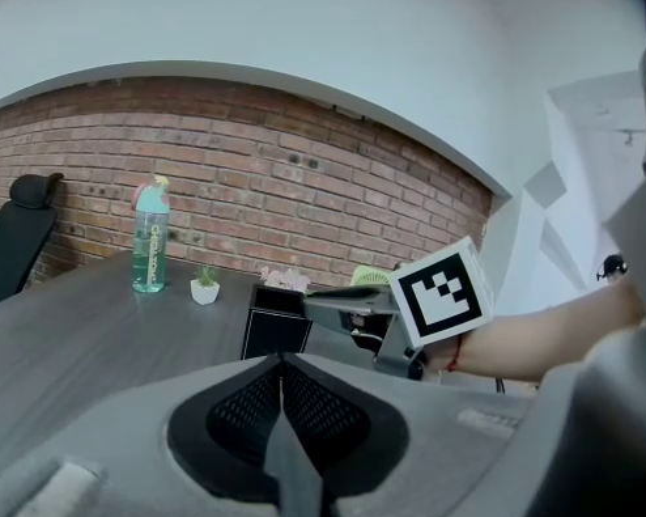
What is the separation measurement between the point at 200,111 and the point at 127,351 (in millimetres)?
776

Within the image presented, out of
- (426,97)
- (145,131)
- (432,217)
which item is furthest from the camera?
(432,217)

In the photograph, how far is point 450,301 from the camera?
144 millimetres

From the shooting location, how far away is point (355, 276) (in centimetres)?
55.1

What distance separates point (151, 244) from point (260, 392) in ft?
1.483

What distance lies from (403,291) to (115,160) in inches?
39.00

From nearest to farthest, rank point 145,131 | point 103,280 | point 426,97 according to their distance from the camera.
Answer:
point 103,280, point 145,131, point 426,97

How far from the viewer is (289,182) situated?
688 millimetres

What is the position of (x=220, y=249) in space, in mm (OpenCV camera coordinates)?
(-379, -35, 668)

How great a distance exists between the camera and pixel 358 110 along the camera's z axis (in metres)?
0.630

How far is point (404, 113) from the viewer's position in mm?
606

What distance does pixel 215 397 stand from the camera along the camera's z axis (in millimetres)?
58

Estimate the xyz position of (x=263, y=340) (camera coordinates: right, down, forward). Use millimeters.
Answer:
(-82, 118, 258)

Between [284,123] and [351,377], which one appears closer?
[351,377]

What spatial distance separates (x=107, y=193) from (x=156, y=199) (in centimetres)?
50.6

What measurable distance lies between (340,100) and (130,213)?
2.918 feet

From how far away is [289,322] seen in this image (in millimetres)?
261

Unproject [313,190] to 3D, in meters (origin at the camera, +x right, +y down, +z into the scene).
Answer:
(-0.032, -0.255, 0.720)

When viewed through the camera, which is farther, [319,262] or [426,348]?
[319,262]

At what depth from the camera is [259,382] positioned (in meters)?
0.080

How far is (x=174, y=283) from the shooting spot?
456 millimetres

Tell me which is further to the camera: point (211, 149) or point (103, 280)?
point (211, 149)

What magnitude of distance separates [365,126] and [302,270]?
63.6 cm
